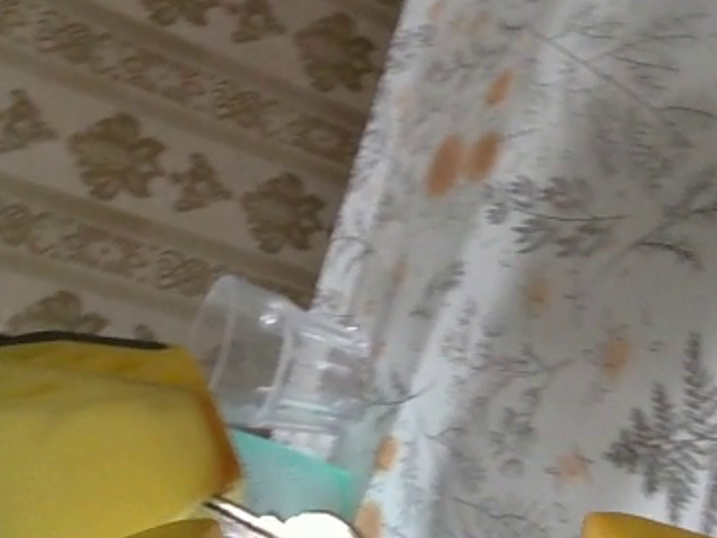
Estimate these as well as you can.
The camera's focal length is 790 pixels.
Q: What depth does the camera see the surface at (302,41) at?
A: 64.5 cm or so.
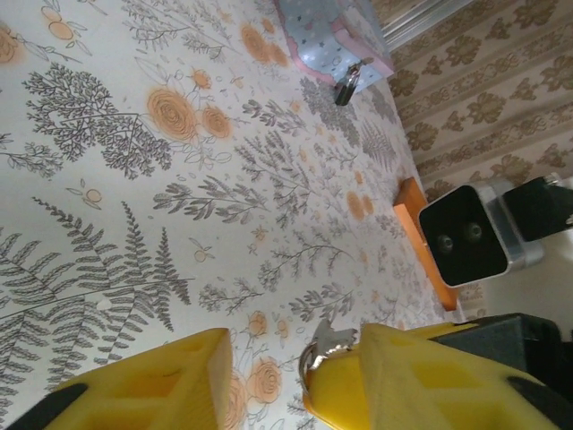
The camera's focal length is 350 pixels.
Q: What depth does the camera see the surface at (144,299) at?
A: 19.1 cm or so.
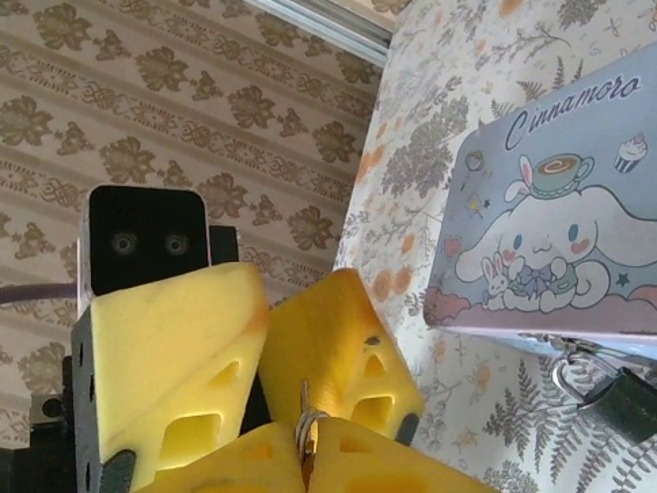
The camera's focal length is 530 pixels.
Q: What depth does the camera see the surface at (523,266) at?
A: 26.2 cm or so.
